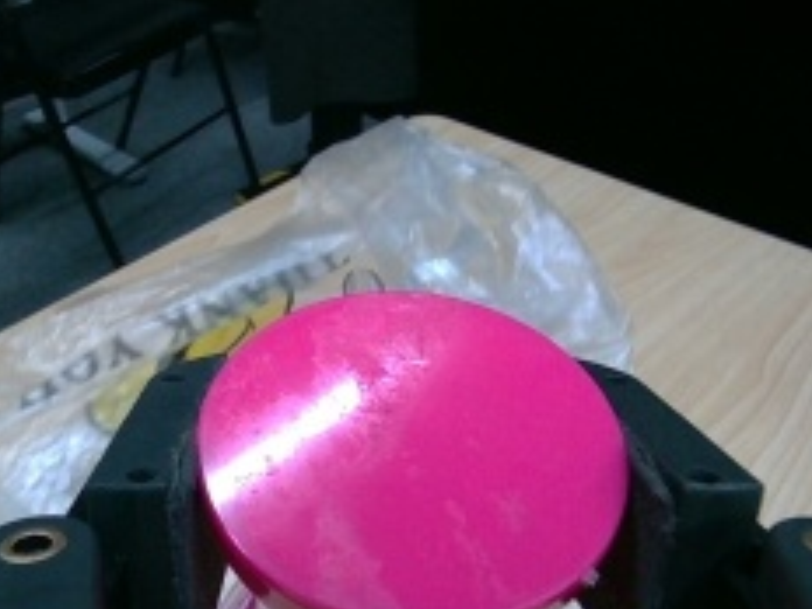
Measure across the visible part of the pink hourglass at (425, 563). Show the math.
Actual span ≈ 3.5 cm
Edges: (231, 561), (591, 566)
Span in the image = √((591 − 231)² + (566 − 561)²) = 360 px
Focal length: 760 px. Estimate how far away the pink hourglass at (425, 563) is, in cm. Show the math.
Depth = focal length × actual span / span in the image = 760 × 3.5 / 360 = 7.4 cm
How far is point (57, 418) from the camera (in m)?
0.34
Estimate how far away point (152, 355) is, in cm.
34.8
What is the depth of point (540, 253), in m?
0.33
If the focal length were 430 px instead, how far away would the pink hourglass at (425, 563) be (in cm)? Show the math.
Depth = focal length × actual span / span in the image = 430 × 3.5 / 360 = 4.2 cm
